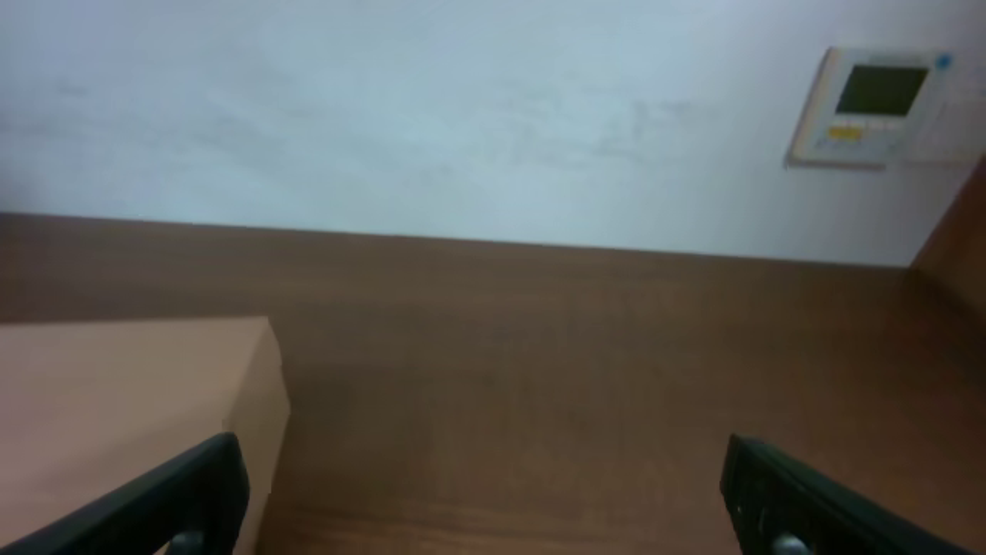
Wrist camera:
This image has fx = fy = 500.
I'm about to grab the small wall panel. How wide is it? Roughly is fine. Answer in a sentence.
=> From the image, the width of the small wall panel is estimated at 15 centimeters.
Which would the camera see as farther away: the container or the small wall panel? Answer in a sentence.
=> In terms of distance to the camera, between the container and the small wall panel the larger belongs to the small wall panel.
